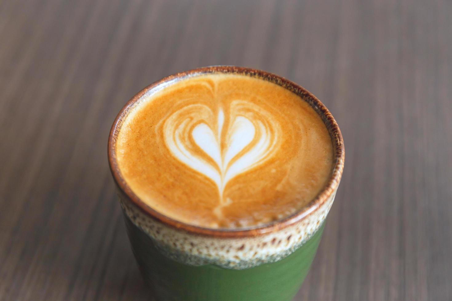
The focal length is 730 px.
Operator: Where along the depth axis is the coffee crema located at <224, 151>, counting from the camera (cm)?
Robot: I'd say 27.3 cm.
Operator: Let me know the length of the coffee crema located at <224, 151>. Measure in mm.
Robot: It measures roughly 79 mm.
